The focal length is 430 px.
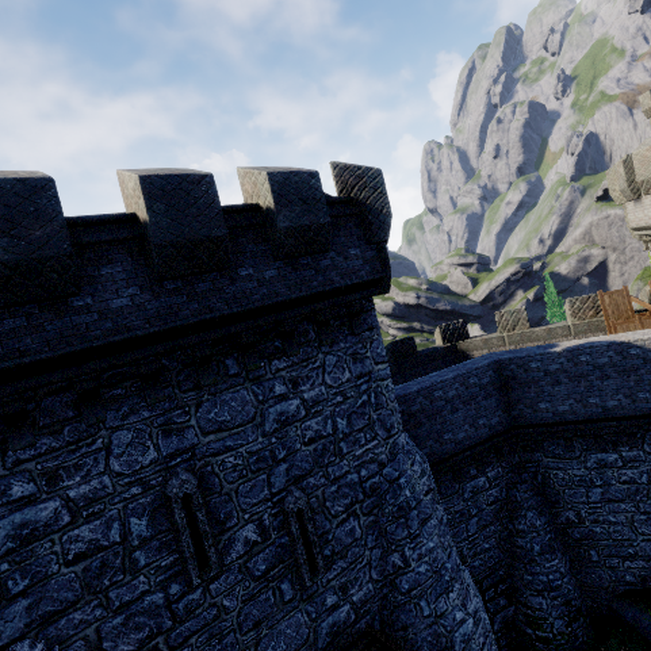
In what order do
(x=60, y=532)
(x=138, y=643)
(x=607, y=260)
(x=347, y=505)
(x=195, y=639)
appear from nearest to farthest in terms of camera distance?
(x=60, y=532) → (x=138, y=643) → (x=195, y=639) → (x=347, y=505) → (x=607, y=260)

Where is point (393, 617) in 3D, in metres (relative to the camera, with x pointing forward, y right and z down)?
(11.10, 1.70, 7.17)

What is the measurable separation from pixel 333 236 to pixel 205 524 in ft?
21.8

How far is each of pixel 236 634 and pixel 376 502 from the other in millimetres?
4070

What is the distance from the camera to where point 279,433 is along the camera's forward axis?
31.9ft

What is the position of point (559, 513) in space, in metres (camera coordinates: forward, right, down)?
(16.28, 8.80, 7.00)

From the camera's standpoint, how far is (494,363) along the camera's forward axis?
613 inches

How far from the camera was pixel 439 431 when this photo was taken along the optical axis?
14759 mm

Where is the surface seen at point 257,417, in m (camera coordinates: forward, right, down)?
(9.45, -1.42, 1.93)

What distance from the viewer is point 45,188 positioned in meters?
6.60

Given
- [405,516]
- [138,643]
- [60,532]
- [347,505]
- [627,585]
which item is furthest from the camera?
[627,585]

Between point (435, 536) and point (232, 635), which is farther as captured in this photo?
point (435, 536)

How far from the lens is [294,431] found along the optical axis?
9.93 m

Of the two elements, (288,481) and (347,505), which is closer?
(288,481)

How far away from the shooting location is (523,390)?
15526mm

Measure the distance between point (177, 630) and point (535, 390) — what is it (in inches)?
503

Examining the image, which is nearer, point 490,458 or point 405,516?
point 405,516

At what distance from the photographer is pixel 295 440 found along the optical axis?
995cm

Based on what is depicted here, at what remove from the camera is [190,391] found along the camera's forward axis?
28.4 ft

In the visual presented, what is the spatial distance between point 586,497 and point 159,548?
48.6 feet

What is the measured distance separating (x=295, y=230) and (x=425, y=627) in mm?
10102

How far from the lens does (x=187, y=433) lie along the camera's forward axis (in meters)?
8.60

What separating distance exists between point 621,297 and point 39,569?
19870 mm
